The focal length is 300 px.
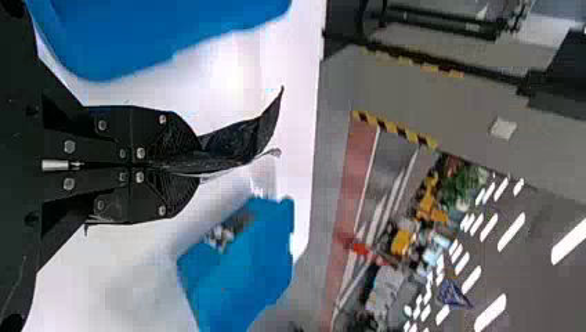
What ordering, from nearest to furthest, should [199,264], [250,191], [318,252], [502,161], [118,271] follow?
[118,271]
[199,264]
[250,191]
[502,161]
[318,252]

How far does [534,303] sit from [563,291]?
0.61 m

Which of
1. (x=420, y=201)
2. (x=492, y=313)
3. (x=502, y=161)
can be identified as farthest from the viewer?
(x=420, y=201)

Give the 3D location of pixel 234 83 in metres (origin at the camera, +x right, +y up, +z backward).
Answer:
(-0.082, 0.112, -0.413)

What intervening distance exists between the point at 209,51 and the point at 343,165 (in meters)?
3.05

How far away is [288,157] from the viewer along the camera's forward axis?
0.62 m

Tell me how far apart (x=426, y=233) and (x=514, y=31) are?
725.2cm

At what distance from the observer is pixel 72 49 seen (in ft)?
0.62

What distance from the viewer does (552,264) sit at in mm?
4264

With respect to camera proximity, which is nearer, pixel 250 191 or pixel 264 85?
pixel 264 85

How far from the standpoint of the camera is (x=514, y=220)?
21.391ft

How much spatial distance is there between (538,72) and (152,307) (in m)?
1.57

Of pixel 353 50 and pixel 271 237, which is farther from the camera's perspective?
pixel 353 50

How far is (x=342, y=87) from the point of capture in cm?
244.9

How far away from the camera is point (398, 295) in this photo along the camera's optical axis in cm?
900.5

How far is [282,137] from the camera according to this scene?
569 mm

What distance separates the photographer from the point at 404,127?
254.5cm

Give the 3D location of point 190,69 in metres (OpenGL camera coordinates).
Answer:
(-0.121, 0.112, -0.350)

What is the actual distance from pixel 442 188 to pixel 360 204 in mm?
7459

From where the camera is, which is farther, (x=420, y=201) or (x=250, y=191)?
(x=420, y=201)

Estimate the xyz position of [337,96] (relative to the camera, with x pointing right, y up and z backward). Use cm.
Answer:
(36.6, 56.5, -245.6)

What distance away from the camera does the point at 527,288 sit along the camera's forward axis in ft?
15.02

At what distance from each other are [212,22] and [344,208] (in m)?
4.05
